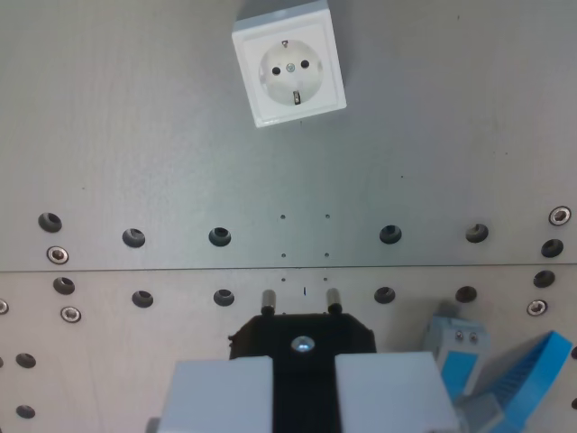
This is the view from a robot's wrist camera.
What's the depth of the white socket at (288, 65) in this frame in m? 0.352
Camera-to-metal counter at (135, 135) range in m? 0.408
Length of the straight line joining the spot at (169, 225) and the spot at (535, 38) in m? 0.304
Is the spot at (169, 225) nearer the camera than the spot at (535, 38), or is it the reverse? spot at (535, 38)
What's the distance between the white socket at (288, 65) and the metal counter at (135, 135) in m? 0.132
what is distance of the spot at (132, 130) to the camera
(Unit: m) 0.406
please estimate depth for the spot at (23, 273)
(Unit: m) 0.465
